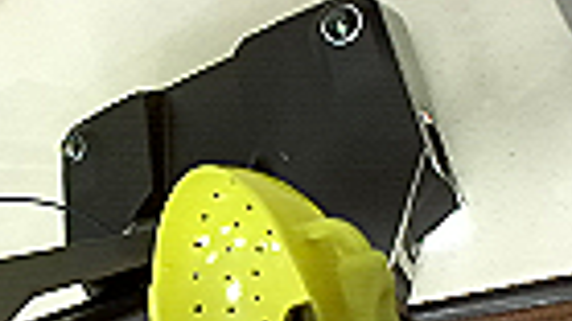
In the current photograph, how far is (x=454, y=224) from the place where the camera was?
0.683 meters

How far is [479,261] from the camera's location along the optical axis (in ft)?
2.178

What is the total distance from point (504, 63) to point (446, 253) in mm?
359

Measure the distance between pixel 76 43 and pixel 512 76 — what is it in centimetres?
117.1

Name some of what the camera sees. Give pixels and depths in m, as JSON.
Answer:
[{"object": "yellow-green bowl", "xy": [253, 261], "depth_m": 0.194}]

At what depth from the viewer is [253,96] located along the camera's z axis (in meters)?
0.540

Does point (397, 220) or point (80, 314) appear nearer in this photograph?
point (80, 314)

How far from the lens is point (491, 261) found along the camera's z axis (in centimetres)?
65.7

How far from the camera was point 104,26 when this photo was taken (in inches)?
42.78

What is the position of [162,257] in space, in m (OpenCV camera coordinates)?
(-0.067, 0.053, 0.202)

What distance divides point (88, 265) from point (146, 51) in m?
0.845

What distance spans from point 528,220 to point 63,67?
1288mm

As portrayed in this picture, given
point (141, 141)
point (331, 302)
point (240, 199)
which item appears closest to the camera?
point (331, 302)

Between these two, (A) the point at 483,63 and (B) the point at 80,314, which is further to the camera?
(A) the point at 483,63

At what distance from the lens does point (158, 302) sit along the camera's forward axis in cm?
19.6

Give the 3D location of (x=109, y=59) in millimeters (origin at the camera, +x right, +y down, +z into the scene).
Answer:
(-512, -293, 1074)

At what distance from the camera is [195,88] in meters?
0.655

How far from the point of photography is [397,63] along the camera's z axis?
45.6 cm
